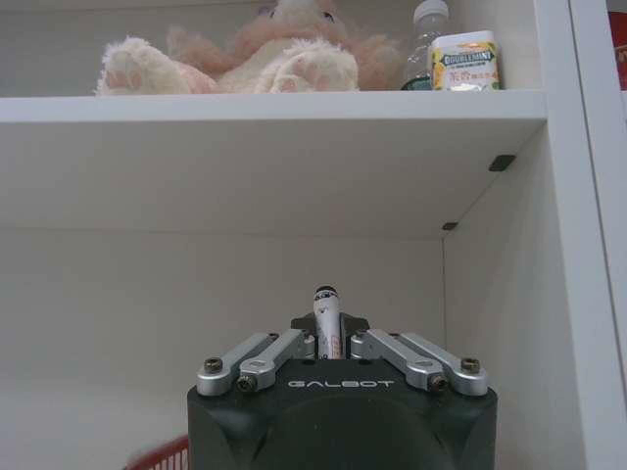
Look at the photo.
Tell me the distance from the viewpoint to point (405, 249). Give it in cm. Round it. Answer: Estimated at 42 cm.
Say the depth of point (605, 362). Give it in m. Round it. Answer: 0.16 m or so.
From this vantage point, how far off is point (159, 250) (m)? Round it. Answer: Roughly 0.45 m.
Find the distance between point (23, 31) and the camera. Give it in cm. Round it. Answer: It's 57 cm away.
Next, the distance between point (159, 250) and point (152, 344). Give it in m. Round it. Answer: My estimate is 0.11 m.
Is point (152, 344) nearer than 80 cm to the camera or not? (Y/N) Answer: Y.
